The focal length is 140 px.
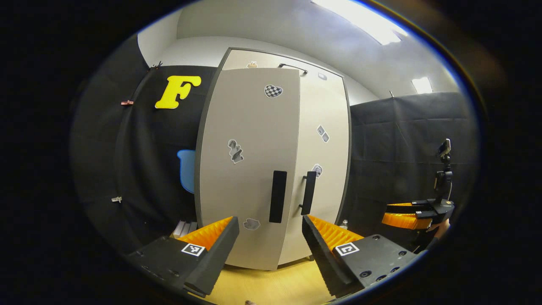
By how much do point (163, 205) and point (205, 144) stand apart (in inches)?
29.67

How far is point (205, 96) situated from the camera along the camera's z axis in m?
0.78

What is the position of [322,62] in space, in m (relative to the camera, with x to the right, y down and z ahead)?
(0.841, -1.710, 1.596)

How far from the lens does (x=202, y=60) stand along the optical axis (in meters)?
0.84

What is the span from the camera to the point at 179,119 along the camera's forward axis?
2.315 feet

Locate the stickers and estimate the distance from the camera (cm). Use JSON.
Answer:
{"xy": [235, 151], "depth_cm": 30.0}

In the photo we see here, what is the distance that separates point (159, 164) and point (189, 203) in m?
0.35

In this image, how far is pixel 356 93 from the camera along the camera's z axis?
1.88m

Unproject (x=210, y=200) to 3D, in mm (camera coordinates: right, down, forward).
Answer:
(-156, 134, 306)

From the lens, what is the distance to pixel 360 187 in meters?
1.12

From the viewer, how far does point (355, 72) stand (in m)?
1.64

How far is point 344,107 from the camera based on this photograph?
1.629 feet

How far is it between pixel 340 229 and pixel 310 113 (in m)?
0.44

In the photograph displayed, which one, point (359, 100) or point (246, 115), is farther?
point (359, 100)

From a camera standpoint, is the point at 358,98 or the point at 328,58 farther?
the point at 358,98

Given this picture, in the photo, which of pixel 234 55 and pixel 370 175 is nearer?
pixel 234 55

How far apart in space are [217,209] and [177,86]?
3.159 ft

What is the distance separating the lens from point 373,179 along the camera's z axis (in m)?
1.01
